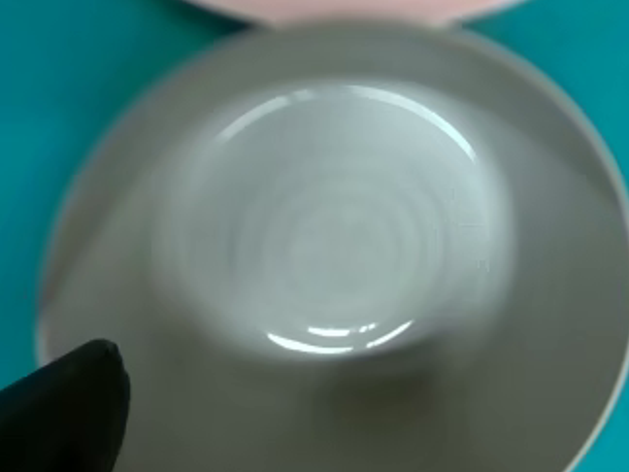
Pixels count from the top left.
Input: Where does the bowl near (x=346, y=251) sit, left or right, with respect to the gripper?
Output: Left.
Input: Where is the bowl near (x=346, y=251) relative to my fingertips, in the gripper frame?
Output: Left: 1.4 centimetres, down: 2.6 centimetres, forward: 6.9 centimetres.
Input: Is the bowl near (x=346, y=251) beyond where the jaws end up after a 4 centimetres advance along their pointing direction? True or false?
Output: True.
